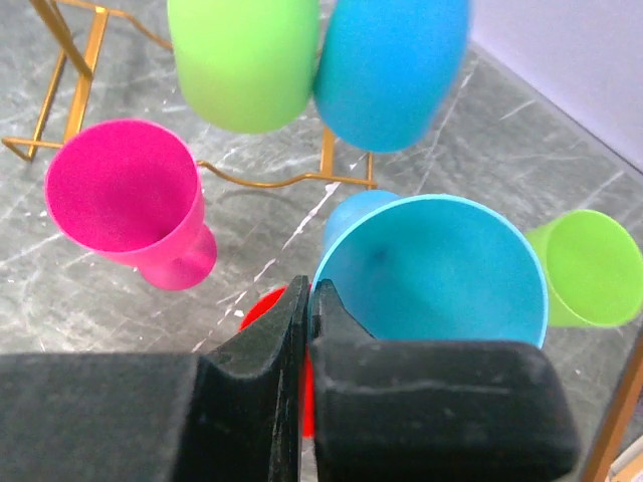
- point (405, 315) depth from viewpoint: 7.5 inches
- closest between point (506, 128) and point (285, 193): point (285, 193)
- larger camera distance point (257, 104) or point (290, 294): point (257, 104)
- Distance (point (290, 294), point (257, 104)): 5.2 inches
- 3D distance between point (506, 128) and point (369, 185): 8.3 inches
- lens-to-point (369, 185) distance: 16.9 inches
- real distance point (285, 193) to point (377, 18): 9.8 inches
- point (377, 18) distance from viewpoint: 7.2 inches
